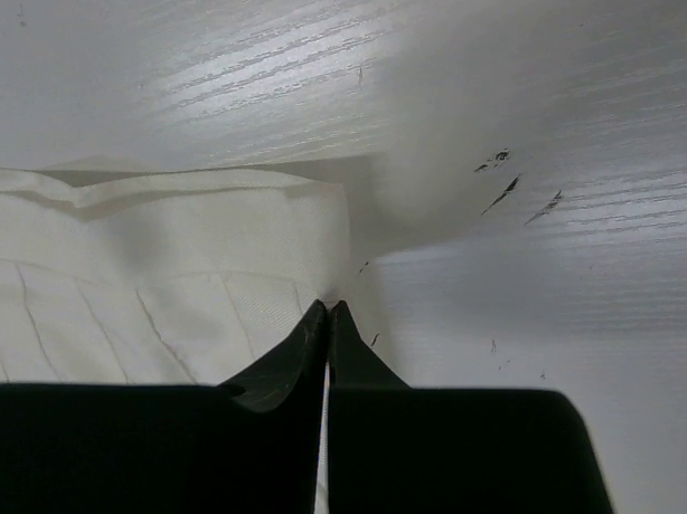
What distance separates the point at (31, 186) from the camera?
17.6cm, roughly.

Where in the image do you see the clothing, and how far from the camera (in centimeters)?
(159, 268), 18.2cm

